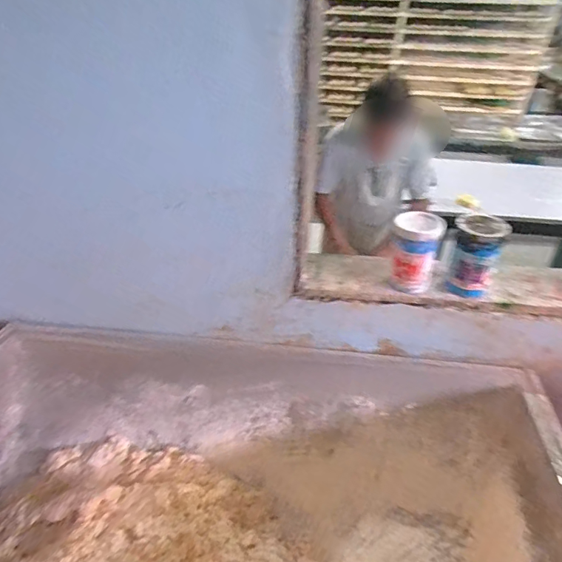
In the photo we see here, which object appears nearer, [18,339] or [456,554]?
[456,554]

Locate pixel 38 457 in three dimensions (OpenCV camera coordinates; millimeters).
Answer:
(-591, 431, 1070)

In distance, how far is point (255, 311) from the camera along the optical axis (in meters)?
0.968

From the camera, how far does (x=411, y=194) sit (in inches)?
76.84

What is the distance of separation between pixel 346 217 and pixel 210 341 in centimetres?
116.4

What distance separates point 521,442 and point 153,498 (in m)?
0.798

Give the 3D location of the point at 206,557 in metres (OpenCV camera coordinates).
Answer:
(-0.150, 0.558, 0.883)

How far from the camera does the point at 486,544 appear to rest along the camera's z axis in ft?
3.042

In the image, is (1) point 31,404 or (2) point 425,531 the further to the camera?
(1) point 31,404

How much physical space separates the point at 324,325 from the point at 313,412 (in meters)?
0.199

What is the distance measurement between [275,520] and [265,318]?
1.452ft

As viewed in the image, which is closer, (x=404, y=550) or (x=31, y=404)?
(x=404, y=550)

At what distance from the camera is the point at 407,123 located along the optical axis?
5.736ft

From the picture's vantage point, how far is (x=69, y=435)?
107.6cm

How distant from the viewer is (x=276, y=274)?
0.910m

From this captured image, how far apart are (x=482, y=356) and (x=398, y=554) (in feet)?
1.468

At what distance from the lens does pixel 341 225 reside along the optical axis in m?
2.003

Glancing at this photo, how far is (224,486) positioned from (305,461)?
0.188m

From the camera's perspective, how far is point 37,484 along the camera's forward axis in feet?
3.376

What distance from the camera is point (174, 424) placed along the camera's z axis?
1011 millimetres

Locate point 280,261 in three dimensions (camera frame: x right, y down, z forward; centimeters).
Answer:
(-0.1, -4.0, 89.3)
